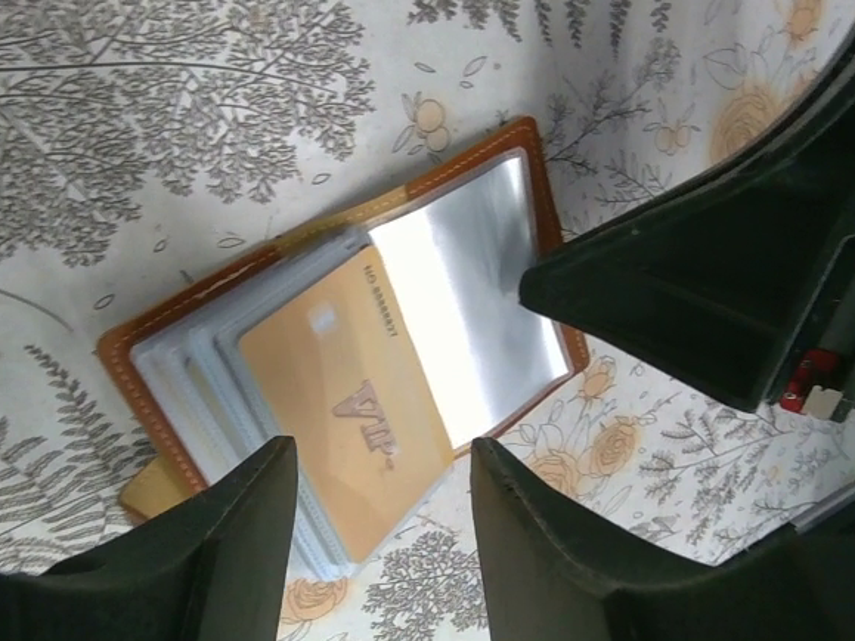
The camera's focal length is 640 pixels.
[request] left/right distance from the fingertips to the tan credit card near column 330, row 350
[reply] left 1.7 cm
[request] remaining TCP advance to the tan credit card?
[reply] approximately 3.8 cm
